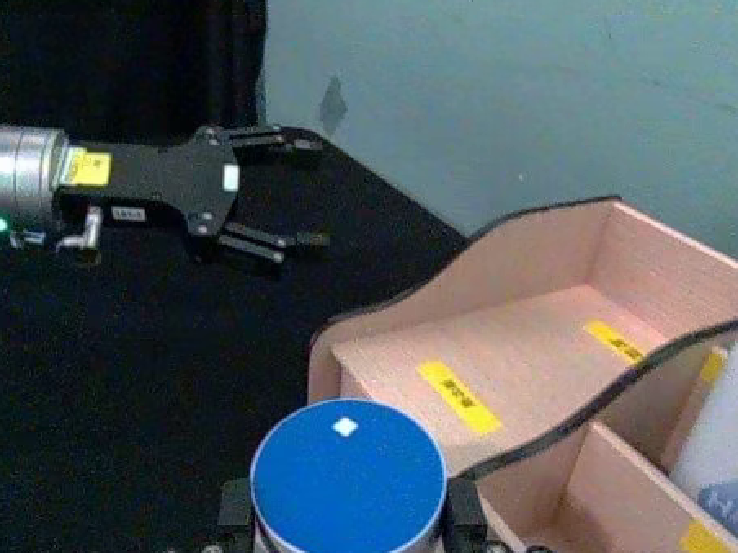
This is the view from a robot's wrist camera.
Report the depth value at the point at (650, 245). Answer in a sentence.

In this image, the depth of the point at (650, 245) is roughly 352 millimeters.

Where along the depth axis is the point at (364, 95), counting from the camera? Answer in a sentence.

Measured from the camera, the point at (364, 95) is 750 millimeters away.

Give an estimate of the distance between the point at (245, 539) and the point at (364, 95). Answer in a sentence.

The distance from the point at (245, 539) to the point at (364, 95) is 666 millimeters.

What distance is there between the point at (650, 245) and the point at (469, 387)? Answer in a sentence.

Going straight from the point at (650, 245) to the point at (469, 387) covers 133 millimeters.

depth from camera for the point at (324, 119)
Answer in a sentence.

The camera sees the point at (324, 119) at a depth of 851 millimeters.

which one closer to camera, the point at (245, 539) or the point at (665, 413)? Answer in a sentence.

Between the point at (245, 539) and the point at (665, 413), the one more in the foreground is the point at (245, 539).

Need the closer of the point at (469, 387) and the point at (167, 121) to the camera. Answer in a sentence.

Between the point at (469, 387) and the point at (167, 121), the one closer to the camera is the point at (469, 387).

